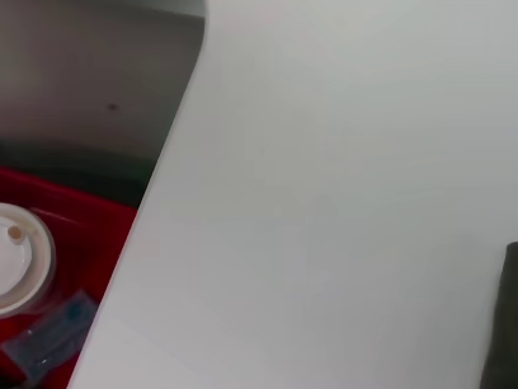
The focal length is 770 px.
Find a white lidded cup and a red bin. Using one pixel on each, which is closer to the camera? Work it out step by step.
White lidded cup: at (1, 261), depth: about 56.2 cm
Red bin: at (33, 313), depth: about 62.7 cm
Comparison: 56.2 < 62.7
Answer: white lidded cup
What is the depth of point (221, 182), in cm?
23.6
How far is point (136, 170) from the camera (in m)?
0.715
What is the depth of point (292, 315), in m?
0.228
